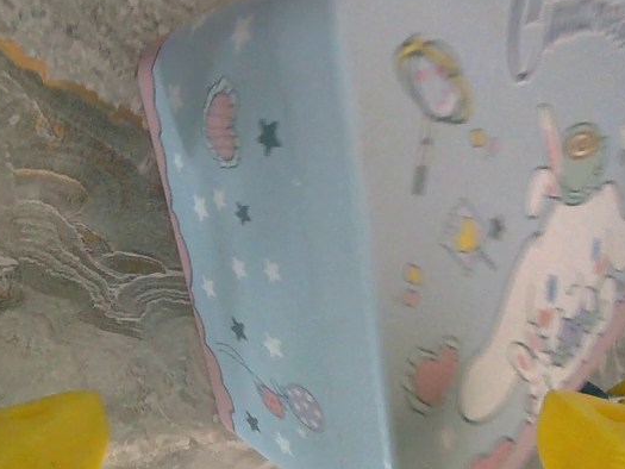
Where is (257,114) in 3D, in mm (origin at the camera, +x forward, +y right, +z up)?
(82, -10, 21)

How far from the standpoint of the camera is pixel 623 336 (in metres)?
0.459

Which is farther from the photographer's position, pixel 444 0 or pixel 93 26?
pixel 93 26

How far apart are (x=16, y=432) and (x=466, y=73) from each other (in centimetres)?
9.8

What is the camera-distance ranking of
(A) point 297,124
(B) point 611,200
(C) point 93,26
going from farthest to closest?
(B) point 611,200 → (C) point 93,26 → (A) point 297,124

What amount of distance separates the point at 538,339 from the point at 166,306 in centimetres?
10.2

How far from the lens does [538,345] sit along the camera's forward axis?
0.405ft

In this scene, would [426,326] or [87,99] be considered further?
[87,99]

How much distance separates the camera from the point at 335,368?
0.088m

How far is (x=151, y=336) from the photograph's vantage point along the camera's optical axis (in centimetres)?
12.8

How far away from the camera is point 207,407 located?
0.144 meters

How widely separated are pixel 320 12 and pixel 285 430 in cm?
9.2

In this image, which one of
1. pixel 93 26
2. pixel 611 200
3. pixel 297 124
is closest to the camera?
pixel 297 124

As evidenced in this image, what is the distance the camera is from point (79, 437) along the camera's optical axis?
0.085 meters

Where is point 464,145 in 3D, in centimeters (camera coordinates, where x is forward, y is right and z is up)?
(8.9, 2.9, 1.7)

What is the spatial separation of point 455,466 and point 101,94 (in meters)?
0.118

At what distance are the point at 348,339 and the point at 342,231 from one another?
0.021 m

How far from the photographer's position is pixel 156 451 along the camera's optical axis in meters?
0.133

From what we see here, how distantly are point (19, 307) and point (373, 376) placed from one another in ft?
0.270

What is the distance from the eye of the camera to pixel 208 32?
8.9 centimetres

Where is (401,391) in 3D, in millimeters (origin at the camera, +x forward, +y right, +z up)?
(84, 16, -28)

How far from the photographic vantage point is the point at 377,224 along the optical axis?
74 mm
